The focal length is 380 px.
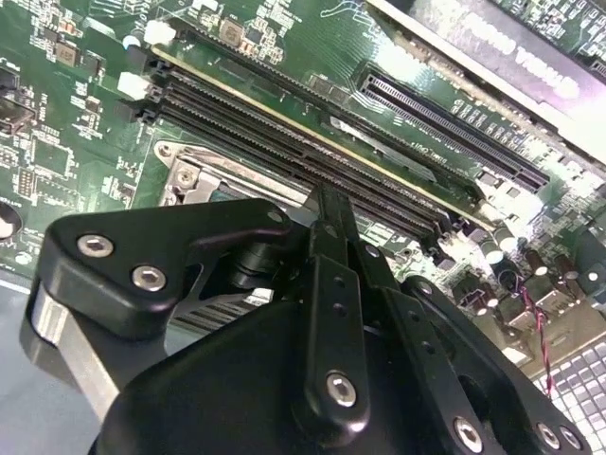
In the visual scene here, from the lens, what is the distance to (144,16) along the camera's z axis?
13.4 cm

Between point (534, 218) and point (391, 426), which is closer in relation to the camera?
point (391, 426)

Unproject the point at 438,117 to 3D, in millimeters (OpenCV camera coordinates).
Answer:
(52, -41, 140)

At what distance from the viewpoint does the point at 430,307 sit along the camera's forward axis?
0.359 ft

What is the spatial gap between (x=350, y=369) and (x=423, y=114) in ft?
0.348

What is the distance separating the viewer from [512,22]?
69 millimetres

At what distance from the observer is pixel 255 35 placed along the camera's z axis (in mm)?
136

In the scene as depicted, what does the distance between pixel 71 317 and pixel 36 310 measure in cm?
1.2

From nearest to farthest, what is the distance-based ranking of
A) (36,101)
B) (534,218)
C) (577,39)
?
(577,39) → (36,101) → (534,218)

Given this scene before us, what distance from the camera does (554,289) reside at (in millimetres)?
185

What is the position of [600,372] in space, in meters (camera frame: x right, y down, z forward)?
(0.135, 0.066, 0.167)

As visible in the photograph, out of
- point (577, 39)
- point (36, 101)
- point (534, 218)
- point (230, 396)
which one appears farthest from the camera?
point (534, 218)

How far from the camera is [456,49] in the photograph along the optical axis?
0.071 m

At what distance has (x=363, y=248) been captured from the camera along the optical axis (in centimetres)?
12.4

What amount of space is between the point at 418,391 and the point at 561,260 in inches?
6.38

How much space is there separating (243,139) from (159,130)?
3.6 cm

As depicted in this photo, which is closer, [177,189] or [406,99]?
[406,99]

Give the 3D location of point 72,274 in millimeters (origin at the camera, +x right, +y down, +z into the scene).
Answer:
(-40, 9, 65)

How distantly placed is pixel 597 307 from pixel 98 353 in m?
0.207

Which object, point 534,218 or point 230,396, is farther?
point 534,218

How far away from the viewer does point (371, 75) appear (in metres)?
0.133

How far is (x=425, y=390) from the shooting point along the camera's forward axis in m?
0.071

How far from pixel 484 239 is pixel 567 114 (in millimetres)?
119
